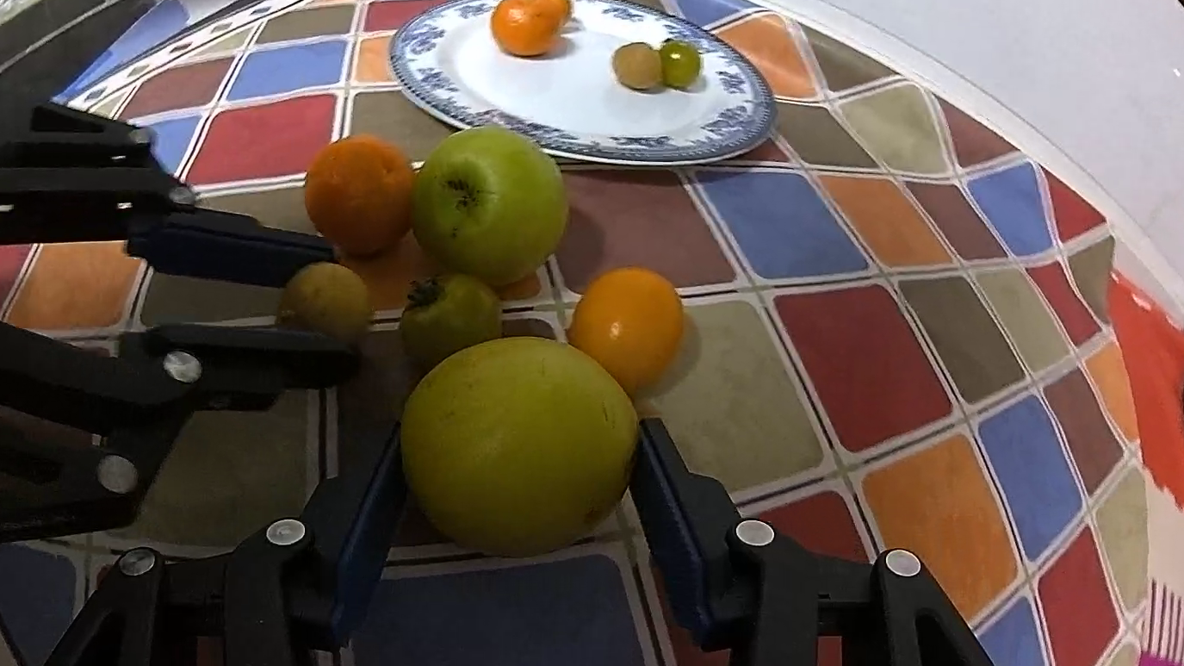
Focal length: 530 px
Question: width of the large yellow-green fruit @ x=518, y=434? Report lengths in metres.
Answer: Approximately 0.046m.

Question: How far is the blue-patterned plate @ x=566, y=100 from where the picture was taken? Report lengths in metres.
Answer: It's about 0.260m away.

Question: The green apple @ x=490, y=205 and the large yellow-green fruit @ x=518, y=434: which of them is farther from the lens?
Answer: The green apple is further.

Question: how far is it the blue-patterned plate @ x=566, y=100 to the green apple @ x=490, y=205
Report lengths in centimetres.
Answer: Close to 13.8cm.

